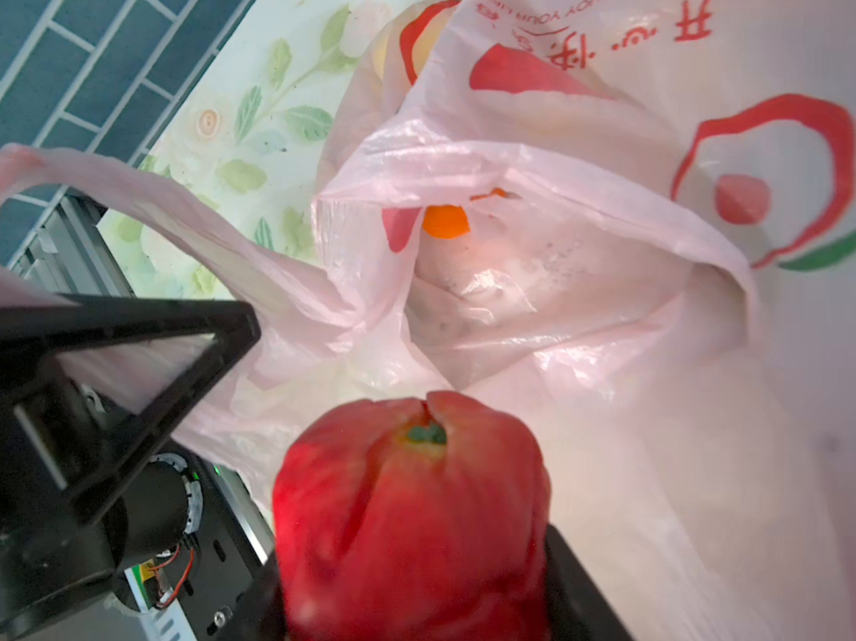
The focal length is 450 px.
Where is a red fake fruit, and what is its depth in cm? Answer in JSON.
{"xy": [410, 498], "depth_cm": 7.2}
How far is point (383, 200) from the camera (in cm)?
14.7
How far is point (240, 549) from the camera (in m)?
0.322
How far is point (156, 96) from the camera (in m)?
0.449
